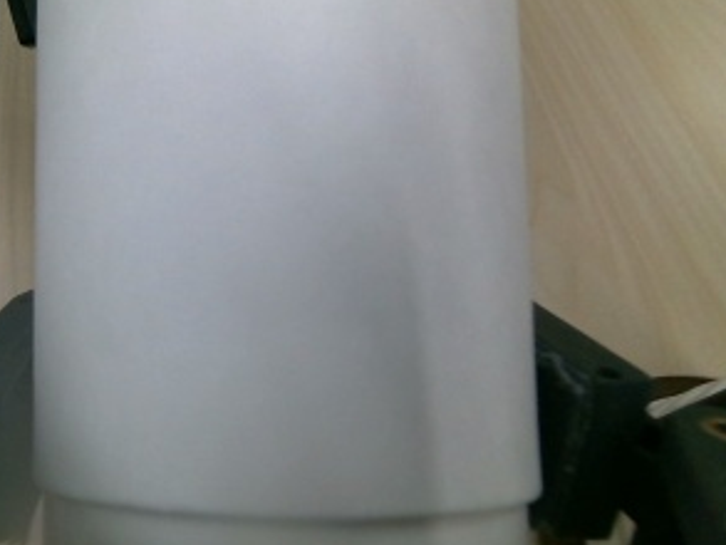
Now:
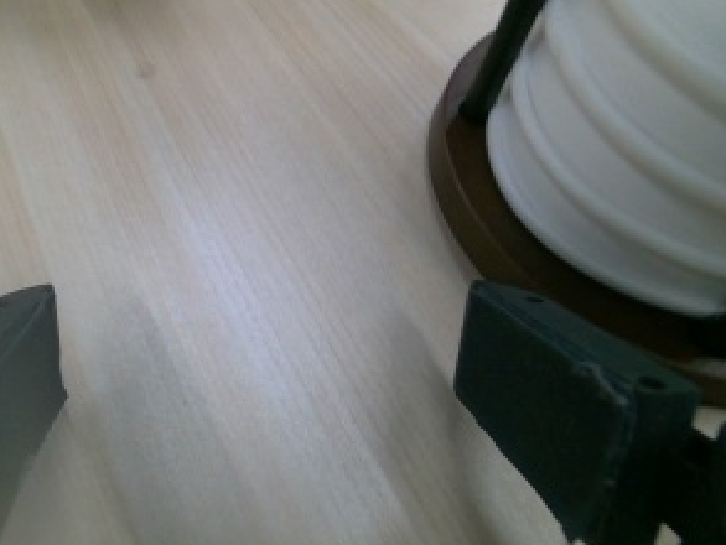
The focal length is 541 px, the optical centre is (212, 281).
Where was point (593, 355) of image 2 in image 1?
on the gripper
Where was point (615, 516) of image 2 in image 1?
on the gripper
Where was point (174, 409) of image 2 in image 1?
out of view
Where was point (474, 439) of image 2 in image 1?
out of view
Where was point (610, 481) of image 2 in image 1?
on the gripper
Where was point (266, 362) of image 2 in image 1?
out of view
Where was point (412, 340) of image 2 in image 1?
out of view
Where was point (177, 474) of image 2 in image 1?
out of view
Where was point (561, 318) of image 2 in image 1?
on the gripper
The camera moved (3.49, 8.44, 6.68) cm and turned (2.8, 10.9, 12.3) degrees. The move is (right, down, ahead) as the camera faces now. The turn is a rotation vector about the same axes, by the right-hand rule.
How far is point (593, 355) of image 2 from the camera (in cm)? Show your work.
Same point in image 1: it moves with the camera, so can't triangulate
Depth ~ 6.5 cm
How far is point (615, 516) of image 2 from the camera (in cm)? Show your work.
Same point in image 1: it moves with the camera, so can't triangulate
Depth ~ 6.1 cm
